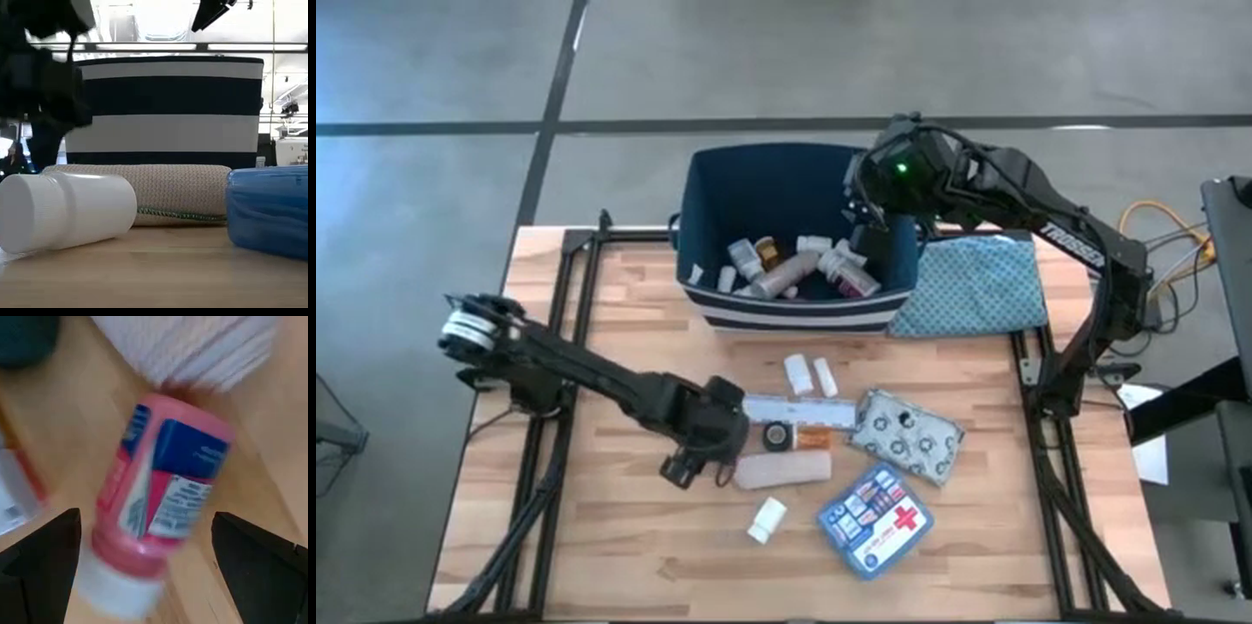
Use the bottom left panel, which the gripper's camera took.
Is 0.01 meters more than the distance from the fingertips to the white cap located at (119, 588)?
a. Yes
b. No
b. No

